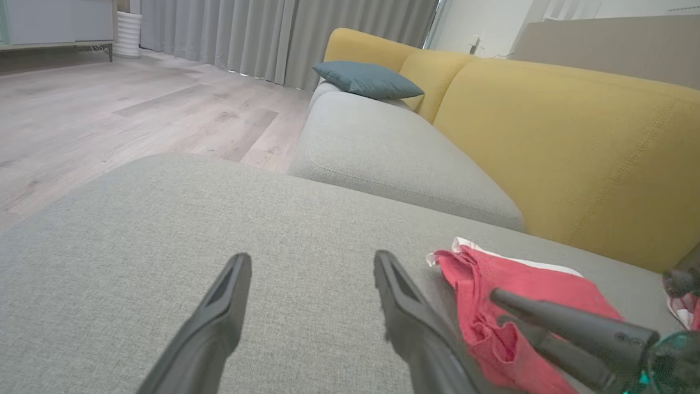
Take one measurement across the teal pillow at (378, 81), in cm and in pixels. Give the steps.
True size ~ 64.3 cm
Endpoints: (314, 66), (423, 93)
Size in the image = sqrt((423 - 314)**2 + (93 - 66)**2) = 112 px
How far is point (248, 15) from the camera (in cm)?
321.5
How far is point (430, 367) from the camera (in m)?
0.067
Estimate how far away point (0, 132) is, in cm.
112.8
